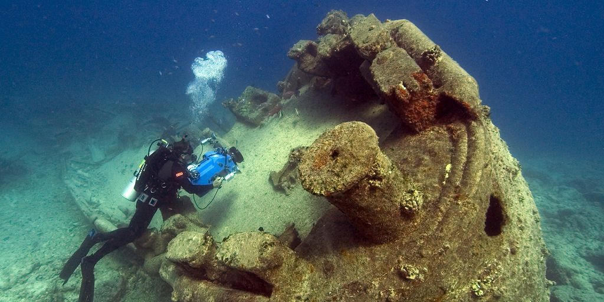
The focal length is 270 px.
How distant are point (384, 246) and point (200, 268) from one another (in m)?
2.75

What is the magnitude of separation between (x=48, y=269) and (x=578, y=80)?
111104 millimetres

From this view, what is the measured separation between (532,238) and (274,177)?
4.33m

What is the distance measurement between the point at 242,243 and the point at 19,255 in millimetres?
10174

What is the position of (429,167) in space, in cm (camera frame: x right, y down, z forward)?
(147, 19, 312)

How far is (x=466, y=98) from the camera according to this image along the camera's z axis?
11.1 feet

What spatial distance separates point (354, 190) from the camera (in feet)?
7.32

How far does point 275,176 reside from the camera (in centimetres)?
593

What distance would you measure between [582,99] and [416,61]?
8875 cm

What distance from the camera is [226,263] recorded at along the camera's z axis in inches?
119

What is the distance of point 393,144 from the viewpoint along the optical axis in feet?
12.7

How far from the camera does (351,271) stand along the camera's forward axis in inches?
106

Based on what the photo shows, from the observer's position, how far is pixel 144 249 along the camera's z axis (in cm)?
598

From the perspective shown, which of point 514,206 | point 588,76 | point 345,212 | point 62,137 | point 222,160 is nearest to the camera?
point 345,212

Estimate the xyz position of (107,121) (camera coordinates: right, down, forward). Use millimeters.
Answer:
(-16589, -2542, 23000)

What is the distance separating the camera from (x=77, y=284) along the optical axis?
22.5ft

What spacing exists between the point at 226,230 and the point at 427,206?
4.28m

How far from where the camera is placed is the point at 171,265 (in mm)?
4586

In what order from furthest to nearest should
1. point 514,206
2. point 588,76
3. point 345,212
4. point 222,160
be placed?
point 588,76, point 222,160, point 514,206, point 345,212

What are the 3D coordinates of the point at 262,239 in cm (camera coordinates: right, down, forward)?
(-43, 98, 297)

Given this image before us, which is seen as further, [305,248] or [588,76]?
[588,76]

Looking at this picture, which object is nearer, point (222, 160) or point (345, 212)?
point (345, 212)
